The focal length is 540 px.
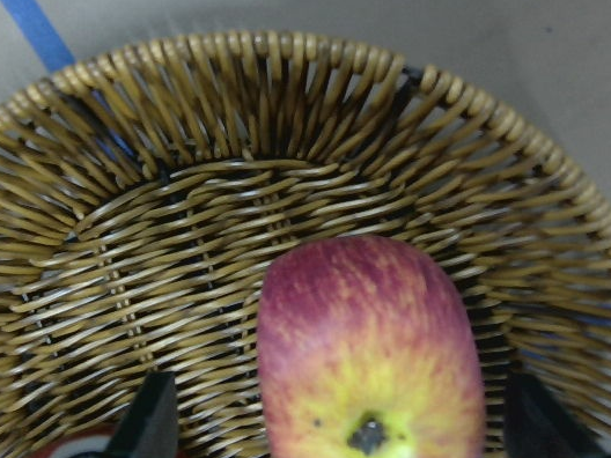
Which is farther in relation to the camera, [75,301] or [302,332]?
[75,301]

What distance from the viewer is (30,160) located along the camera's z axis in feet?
0.504

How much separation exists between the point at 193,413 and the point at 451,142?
0.138 metres

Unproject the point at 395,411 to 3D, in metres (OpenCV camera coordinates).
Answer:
(0.020, 0.041, 0.124)

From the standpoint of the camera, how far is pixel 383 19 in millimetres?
171

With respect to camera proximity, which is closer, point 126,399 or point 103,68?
point 103,68

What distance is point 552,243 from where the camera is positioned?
0.544ft

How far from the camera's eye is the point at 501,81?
0.178m

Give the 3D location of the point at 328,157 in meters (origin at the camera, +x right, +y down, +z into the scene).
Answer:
(0.007, -0.023, 0.176)

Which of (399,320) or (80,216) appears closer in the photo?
(399,320)

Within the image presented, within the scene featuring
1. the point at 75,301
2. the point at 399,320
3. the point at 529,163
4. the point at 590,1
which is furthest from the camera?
the point at 75,301

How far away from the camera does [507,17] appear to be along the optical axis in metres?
0.171

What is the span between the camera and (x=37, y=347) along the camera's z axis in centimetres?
19.4

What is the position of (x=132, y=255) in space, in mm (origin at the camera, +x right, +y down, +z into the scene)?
(-60, 9, 187)

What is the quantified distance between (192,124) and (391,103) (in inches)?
2.31

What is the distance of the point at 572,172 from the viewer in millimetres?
143

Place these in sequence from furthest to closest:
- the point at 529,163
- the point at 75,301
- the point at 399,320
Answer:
the point at 75,301
the point at 529,163
the point at 399,320

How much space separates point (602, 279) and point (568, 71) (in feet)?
0.223

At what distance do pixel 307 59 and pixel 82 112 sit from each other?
2.51 inches

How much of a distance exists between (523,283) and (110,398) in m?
0.153

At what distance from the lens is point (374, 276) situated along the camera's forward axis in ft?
0.423

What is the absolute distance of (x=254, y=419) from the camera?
208mm
